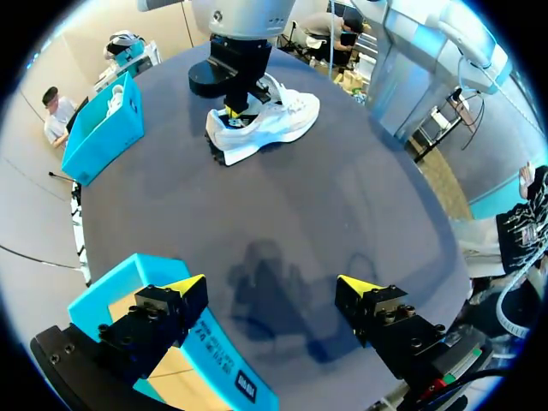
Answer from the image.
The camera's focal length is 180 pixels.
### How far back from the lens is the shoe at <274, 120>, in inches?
That's 13.0 in.

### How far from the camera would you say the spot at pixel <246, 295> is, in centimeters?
Depth: 30.2 cm.

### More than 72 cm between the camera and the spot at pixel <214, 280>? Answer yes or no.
no

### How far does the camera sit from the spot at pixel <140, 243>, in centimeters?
It's about 32.5 cm away.

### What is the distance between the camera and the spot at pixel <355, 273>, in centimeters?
I'd estimate 31.5 cm.

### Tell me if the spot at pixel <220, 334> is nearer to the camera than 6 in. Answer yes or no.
no

